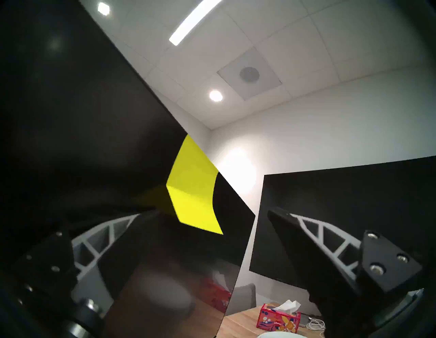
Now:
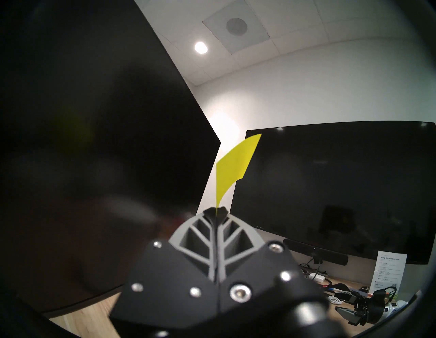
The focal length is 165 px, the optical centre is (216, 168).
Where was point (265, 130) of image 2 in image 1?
[285, 175]
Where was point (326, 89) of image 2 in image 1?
[343, 130]
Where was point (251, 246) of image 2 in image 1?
on the gripper
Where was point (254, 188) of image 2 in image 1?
[277, 237]
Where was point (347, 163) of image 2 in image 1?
[373, 208]
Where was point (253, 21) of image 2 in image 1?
[265, 68]
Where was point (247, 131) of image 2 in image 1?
[265, 176]
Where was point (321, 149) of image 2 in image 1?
[345, 195]
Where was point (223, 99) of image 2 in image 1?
[239, 142]
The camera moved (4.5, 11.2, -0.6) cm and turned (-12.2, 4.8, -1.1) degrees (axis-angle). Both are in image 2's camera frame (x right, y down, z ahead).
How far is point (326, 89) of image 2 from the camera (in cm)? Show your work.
Match in image 1: (343, 130)
Lens distortion: too large to triangulate
Estimated depth ≈ 144.2 cm
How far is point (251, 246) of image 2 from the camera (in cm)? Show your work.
Match in image 1: it moves with the camera, so can't triangulate
Estimated depth ≈ 8.3 cm
